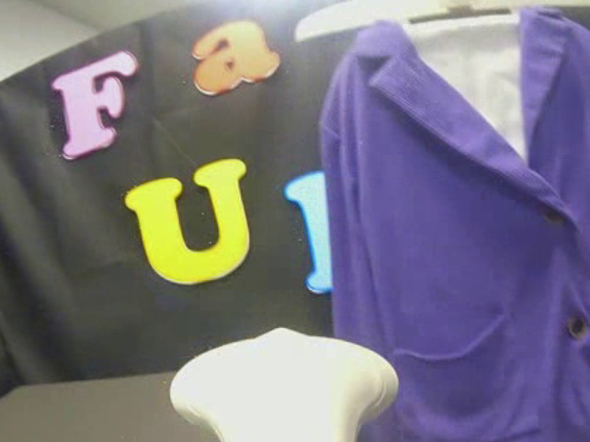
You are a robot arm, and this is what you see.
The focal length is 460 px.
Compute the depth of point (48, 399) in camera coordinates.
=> 56.3 centimetres
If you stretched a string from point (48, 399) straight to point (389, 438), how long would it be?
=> 49.0 centimetres
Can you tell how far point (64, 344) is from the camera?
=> 104.0 centimetres
